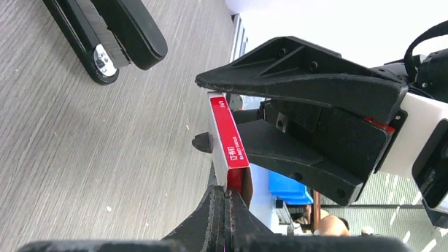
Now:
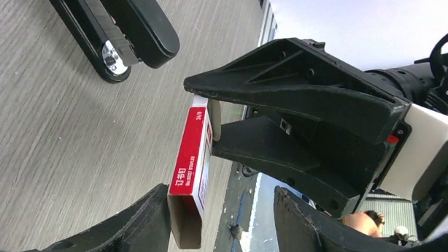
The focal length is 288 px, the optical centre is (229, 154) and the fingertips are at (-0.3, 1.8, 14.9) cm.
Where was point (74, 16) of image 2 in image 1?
[68, 20]
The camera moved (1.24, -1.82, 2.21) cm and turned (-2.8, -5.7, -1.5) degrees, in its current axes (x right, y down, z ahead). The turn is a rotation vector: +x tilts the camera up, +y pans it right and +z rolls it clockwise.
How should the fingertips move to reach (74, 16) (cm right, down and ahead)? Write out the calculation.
Match in image 1: (68, 20)
Lens distortion: small
Without the rotation = (68, 20) rotated by (2.8, 5.7, 1.5) degrees = (104, 6)
Shift in x = 104 - 74 = 30 px
Pixels from centre = 104 - 229 = -125 px
Depth = (focal length × move right - pixels from centre × move ahead) / shift = (288 × 1.24 - (-125) × 2.21) / 30 = (357.12 - (-276.25)) / 30 = 633.37 / 30 = 21.1 cm
Right of the camera ≈ -11.5 cm
Down from the camera ≈ -10.3 cm
Offset = (right, down, depth) - fingertips = (-11.5, -10.3, 21.1) - (-0.3, 1.8, 14.9) = (-11.2, -12.1, 6.2) cm
Between the fingers? no
